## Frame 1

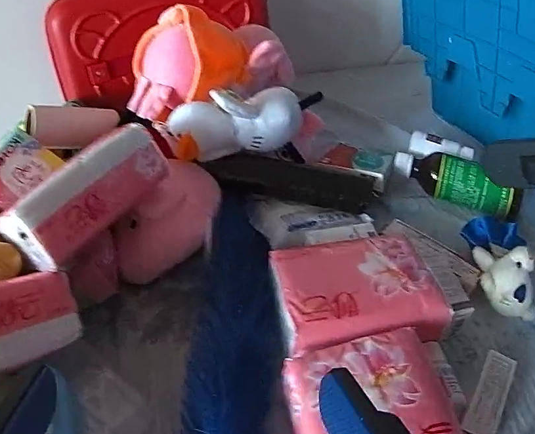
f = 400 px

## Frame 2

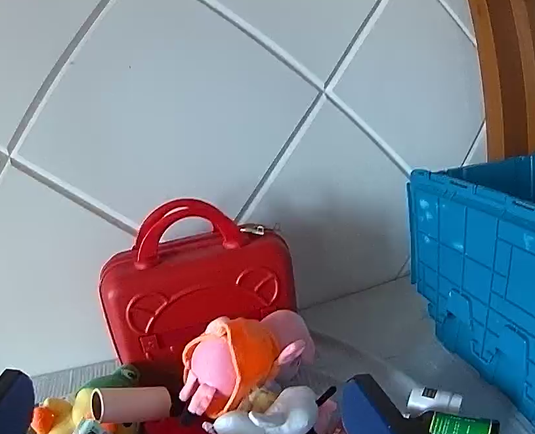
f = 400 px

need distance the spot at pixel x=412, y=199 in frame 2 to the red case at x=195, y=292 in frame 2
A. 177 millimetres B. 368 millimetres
B

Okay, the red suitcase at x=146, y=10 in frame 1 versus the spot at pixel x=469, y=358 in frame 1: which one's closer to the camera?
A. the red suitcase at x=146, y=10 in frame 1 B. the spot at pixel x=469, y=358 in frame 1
B

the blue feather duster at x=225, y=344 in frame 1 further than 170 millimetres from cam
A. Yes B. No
A

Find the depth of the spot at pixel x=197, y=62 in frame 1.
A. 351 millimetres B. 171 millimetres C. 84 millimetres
A

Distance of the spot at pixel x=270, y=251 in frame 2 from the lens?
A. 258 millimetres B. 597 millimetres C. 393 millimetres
B

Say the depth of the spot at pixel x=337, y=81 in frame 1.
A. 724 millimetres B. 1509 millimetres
A

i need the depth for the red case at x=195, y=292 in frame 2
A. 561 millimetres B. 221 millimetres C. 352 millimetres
A

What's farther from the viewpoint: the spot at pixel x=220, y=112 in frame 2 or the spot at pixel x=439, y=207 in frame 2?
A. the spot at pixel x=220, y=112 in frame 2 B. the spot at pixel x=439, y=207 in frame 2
A

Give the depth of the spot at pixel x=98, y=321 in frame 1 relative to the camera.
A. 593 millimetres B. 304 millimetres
B

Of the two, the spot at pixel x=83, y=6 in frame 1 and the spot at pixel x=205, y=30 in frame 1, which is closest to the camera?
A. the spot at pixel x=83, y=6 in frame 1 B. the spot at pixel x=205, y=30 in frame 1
B

